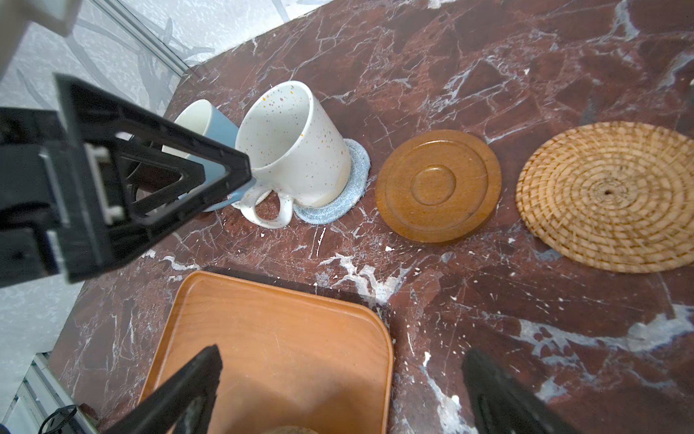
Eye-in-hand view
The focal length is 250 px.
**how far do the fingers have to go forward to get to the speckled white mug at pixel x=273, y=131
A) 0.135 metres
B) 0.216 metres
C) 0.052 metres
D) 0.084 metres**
B

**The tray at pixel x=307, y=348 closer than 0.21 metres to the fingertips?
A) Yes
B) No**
A

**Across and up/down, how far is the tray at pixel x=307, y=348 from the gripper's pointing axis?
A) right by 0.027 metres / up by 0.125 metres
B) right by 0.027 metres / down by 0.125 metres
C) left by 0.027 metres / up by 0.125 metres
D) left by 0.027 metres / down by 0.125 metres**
D

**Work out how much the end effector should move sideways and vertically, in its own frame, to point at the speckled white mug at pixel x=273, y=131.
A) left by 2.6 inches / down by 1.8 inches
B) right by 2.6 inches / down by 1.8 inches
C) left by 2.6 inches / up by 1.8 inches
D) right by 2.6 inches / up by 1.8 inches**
C

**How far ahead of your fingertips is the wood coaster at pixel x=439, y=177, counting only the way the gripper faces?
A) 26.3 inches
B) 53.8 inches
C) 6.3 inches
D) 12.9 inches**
C

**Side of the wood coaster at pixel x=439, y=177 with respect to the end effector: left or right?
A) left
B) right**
B

